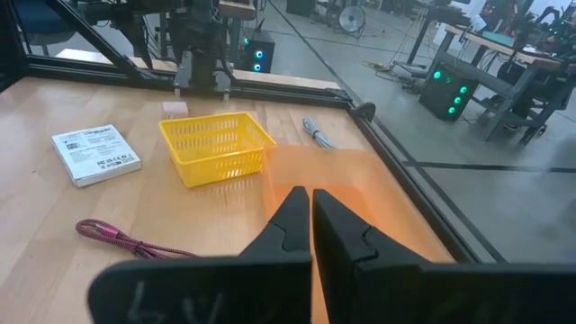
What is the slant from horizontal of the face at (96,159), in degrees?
About 1 deg.
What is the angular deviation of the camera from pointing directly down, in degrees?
About 55 deg.
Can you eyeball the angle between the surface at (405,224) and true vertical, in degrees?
About 13 deg.
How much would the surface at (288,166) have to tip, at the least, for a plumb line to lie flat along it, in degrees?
About 11 deg.
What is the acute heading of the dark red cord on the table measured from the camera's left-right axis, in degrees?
About 12 deg.
